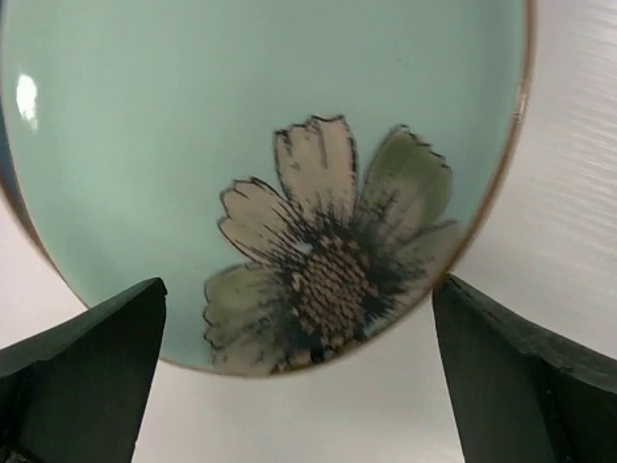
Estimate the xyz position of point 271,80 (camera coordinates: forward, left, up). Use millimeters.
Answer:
(177, 13, 52)

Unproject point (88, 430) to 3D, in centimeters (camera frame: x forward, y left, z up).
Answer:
(10.1, 4.2, -3.8)

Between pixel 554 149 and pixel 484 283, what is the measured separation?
51mm

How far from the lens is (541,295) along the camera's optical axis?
174 millimetres

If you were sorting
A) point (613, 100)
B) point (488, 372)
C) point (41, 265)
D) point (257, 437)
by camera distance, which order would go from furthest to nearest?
point (41, 265)
point (257, 437)
point (613, 100)
point (488, 372)

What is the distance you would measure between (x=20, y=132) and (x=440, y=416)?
199mm

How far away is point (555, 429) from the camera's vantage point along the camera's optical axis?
2.97 inches

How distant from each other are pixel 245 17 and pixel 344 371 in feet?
0.460

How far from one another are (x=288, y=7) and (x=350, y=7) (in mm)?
22

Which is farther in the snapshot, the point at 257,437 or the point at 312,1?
the point at 257,437

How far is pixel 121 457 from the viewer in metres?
0.118

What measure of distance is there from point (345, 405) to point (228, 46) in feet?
0.484

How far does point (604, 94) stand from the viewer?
0.506 feet

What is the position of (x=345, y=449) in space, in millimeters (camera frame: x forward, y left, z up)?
(219, -16, -91)

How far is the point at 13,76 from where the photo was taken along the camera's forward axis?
0.206m

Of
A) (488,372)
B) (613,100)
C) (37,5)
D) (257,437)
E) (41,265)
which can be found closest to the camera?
(488,372)

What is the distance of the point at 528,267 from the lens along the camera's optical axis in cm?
17.4

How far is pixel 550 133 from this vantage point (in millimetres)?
163

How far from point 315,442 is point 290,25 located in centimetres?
16.8

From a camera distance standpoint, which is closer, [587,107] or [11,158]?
[587,107]

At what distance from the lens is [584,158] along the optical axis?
6.30 inches

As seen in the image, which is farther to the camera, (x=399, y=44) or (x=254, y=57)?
(x=254, y=57)

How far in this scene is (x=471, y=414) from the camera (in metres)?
0.116
